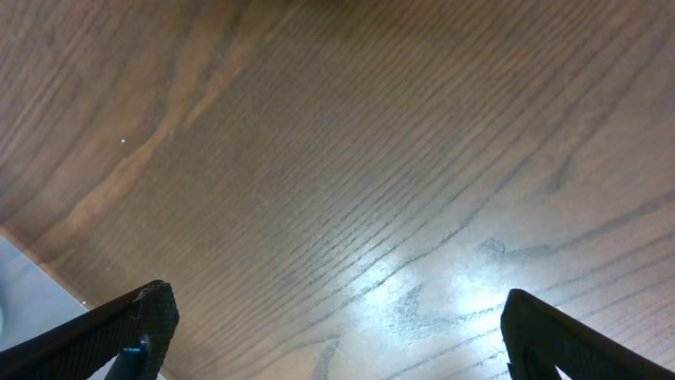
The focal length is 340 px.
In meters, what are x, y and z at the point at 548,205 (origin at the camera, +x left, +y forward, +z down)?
(-0.131, 0.207, 0.010)

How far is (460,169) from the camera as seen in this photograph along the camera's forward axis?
0.208m

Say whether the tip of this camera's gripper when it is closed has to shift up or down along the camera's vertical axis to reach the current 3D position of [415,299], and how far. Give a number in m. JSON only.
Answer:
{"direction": "down", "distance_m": 0.041}

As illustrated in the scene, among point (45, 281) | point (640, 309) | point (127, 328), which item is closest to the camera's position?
point (127, 328)

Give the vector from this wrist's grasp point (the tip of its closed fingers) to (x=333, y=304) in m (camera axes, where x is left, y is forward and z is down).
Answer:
(0.000, 0.149, 0.048)

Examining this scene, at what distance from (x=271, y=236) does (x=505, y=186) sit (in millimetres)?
154

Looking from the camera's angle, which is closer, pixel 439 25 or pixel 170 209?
pixel 439 25

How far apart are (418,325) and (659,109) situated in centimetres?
19.2

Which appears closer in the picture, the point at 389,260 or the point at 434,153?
the point at 434,153

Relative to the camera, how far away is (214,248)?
243mm

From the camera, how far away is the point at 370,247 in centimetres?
22.9

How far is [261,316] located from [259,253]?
0.051m

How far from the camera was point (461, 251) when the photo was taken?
8.74 inches

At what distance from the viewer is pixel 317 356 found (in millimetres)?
258

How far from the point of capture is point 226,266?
24.6cm

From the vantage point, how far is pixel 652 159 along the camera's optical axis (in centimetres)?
19.3

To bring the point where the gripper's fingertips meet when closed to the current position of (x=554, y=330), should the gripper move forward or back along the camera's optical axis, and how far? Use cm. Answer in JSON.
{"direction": "back", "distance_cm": 2.2}

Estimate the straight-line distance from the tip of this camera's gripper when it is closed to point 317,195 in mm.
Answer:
132

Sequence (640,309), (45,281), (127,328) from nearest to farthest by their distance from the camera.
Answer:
(127,328) < (640,309) < (45,281)

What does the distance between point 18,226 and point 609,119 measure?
16.01 inches

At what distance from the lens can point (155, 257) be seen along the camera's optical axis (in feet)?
0.824

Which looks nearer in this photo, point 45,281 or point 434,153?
point 434,153

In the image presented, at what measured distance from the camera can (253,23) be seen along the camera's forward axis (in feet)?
0.653

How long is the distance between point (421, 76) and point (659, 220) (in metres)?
0.165

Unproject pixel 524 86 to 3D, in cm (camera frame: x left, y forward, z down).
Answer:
(-10.7, 19.1, -5.8)

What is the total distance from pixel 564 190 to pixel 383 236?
0.369 ft

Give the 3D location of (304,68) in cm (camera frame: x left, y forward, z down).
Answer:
(1.8, 20.3, -7.1)
